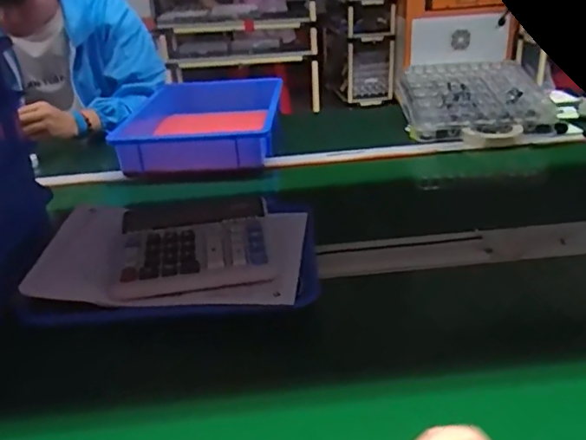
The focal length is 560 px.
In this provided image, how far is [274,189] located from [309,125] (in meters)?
0.860

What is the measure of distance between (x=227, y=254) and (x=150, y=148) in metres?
0.393

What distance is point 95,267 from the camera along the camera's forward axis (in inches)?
25.85

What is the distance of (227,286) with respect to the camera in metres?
0.630

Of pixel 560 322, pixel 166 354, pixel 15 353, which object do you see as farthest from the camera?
pixel 560 322

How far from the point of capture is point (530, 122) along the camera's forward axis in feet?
3.292

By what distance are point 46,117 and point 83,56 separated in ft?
0.959

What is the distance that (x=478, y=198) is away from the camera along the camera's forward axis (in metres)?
1.085

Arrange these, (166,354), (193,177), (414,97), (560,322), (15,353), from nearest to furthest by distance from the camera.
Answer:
(15,353)
(166,354)
(193,177)
(414,97)
(560,322)

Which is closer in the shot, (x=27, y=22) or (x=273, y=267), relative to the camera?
(x=273, y=267)

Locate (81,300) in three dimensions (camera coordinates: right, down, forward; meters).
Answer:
(-0.234, 0.090, 0.623)

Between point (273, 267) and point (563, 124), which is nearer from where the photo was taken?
point (273, 267)

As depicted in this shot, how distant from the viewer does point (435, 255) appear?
0.714 metres

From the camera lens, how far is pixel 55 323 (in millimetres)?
616

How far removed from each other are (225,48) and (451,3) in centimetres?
109.6

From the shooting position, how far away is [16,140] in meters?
0.762

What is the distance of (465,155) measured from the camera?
3.390 ft

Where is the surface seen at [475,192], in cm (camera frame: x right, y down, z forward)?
(35.0, -5.2, 107.9)

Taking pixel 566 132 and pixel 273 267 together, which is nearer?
pixel 273 267

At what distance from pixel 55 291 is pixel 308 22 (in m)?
2.189

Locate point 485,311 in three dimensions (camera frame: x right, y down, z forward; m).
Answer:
(0.502, 0.238, 1.465)

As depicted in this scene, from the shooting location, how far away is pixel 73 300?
2.041ft

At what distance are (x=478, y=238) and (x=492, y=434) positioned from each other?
284mm
